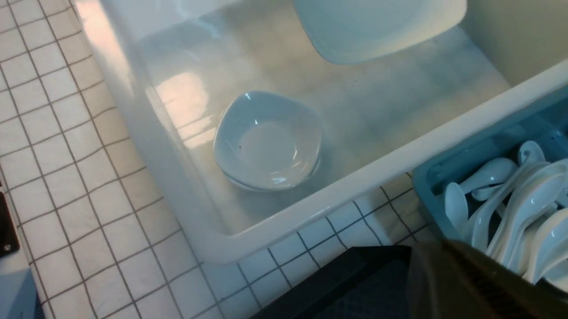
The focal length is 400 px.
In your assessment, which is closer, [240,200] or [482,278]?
[482,278]

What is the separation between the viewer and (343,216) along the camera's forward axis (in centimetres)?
48.4

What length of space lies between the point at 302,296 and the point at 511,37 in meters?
0.419

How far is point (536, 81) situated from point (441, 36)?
22.6 centimetres

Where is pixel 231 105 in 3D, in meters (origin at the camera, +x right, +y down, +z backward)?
(-0.073, -0.074, -0.481)

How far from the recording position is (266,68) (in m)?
0.554

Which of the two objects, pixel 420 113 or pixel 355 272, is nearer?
pixel 355 272

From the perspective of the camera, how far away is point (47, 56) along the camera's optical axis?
54.9 cm

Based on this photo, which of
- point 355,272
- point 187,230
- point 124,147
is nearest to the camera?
point 187,230

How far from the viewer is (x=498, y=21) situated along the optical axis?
1.732 feet

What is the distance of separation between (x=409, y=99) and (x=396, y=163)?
215 mm

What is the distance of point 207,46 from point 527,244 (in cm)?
47.2

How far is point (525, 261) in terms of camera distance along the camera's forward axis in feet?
1.456

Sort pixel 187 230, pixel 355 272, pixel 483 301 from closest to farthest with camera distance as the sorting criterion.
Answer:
pixel 483 301 < pixel 187 230 < pixel 355 272

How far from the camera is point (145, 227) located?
468mm

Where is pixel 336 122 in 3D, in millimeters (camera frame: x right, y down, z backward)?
(57, -59, -527)

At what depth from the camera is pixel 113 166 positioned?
493 mm

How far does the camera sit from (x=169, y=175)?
34.9 cm

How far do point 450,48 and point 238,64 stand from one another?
0.995 feet

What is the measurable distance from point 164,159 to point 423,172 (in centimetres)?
25.2

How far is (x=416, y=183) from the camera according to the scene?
40.7cm

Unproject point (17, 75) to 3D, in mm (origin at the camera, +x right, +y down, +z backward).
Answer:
(-364, -122, -536)
